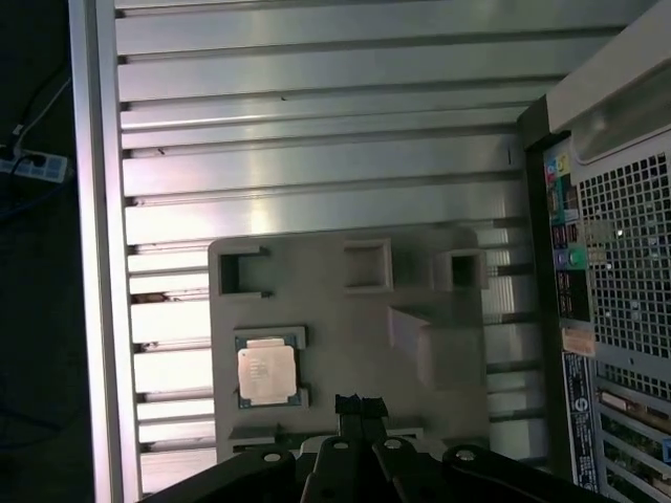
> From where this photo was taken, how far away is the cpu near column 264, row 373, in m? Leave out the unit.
0.313
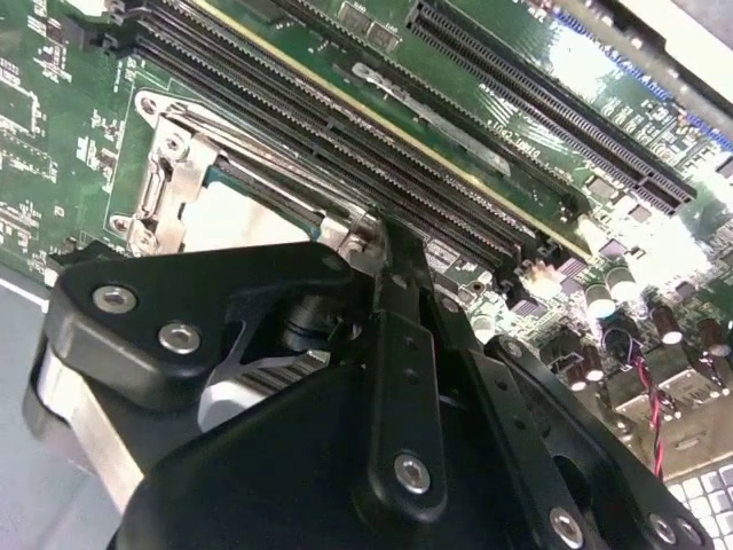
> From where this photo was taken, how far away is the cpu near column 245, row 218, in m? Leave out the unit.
0.158
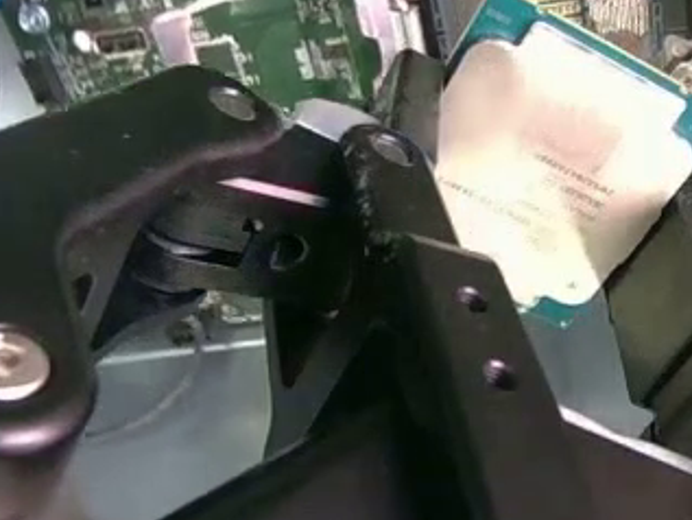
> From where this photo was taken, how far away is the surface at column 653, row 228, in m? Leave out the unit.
0.144
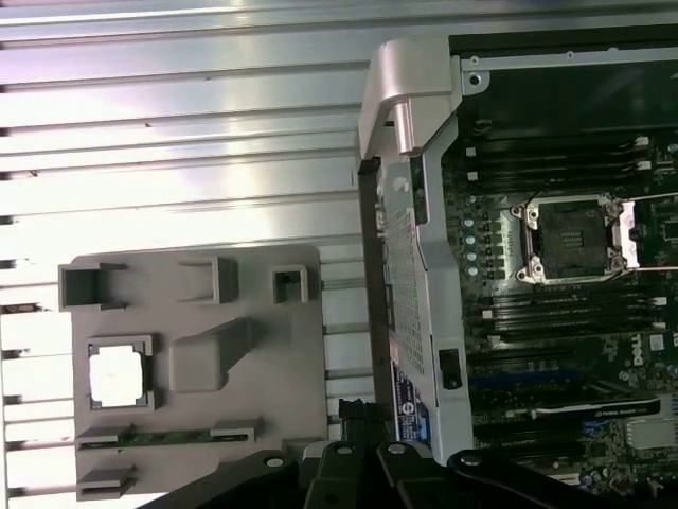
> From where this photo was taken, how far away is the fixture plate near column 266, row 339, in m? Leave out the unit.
0.367
